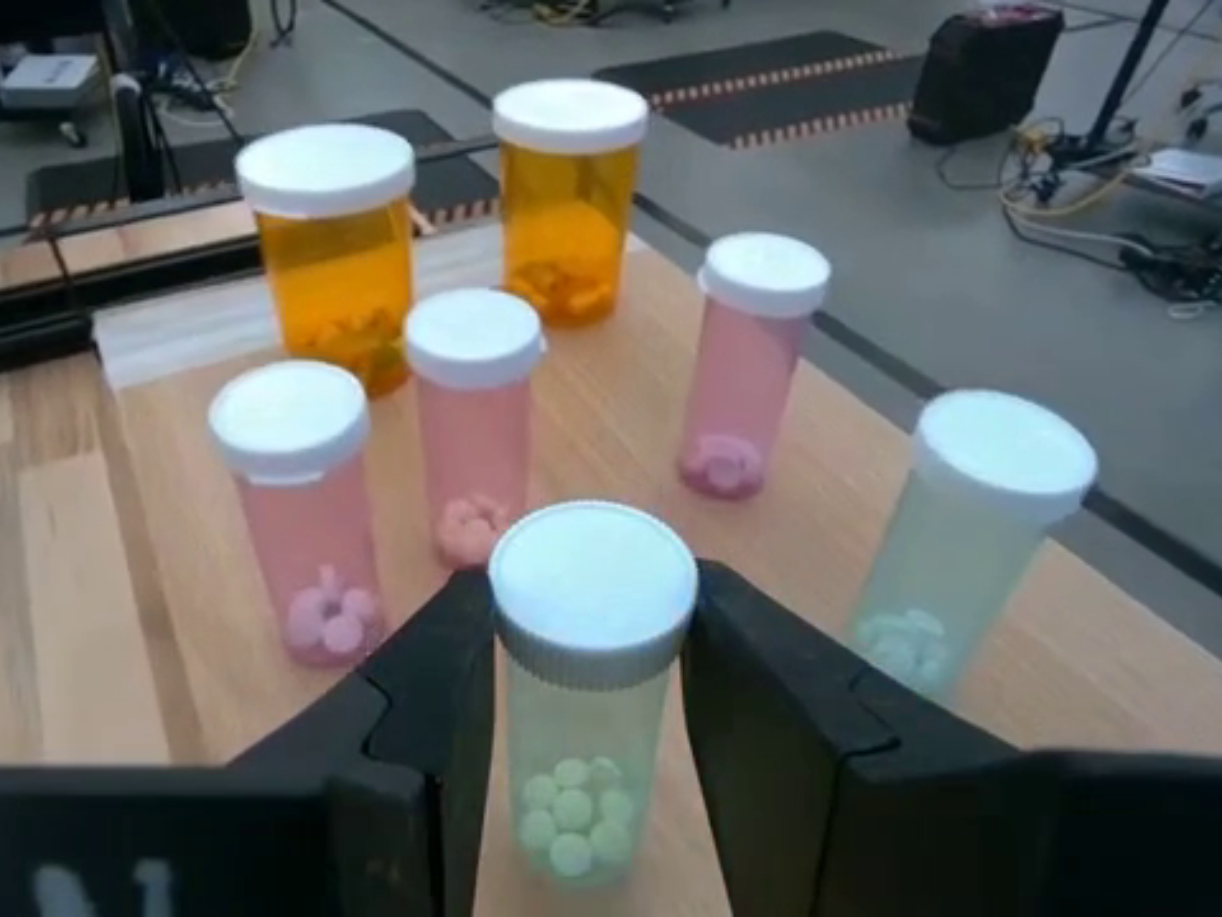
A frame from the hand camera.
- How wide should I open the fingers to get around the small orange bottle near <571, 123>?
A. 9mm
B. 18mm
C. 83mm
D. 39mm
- D.
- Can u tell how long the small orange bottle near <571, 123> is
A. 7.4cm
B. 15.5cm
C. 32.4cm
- A.
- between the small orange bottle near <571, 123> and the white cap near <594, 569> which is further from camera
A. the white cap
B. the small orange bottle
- B.
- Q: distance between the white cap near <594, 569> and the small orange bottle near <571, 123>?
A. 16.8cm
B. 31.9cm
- A.
